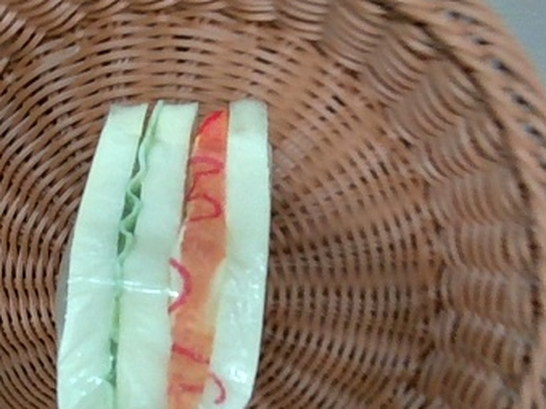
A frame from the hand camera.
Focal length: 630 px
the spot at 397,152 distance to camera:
25.5 cm
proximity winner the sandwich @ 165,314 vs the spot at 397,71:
the sandwich @ 165,314
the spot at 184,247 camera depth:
14.9 cm
